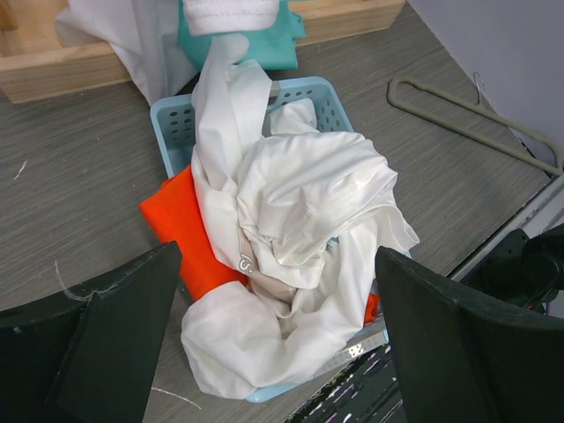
1. Tell me how far into the scene the white t-shirt seen at <300, 202> sits, measured from the camera. Roughly is fine.
28cm
2. Estimate the real-world distance between point <544, 308> and the white t-shirt seen at <300, 202>. Roughly is fine.
43cm
3. Depth to point <377, 86>, please. Roughly is fine.
54cm
4. depth of point <544, 308>
Roughly is fine.
48cm
5. how far between point <549, 309> and point <79, 222>
Roughly is fine.
63cm
6. From this vantage point, how far off is point <79, 222>? Roughly is fine.
36cm
7. the depth at point <484, 103>? Roughly is fine.
60cm
8. Say the depth of point <251, 376>. Roughly is fine.
25cm
